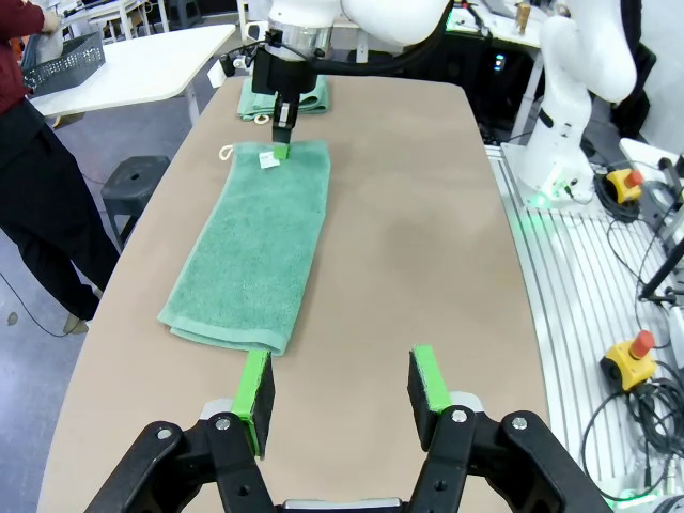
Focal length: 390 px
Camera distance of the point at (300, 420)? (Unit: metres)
approx. 0.397 m
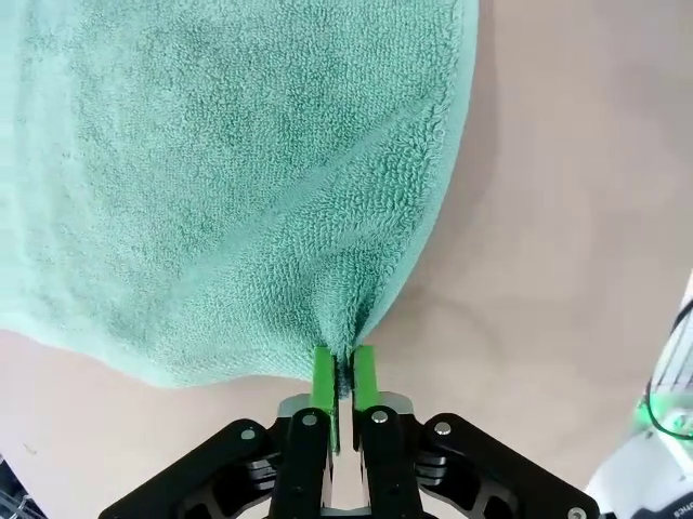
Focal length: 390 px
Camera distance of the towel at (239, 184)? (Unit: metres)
approx. 0.154 m
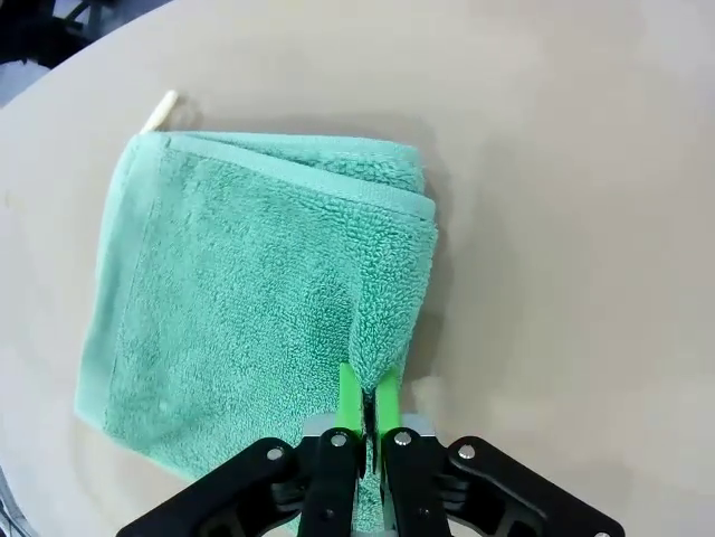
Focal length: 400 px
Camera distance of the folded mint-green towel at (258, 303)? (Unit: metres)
approx. 0.154 m
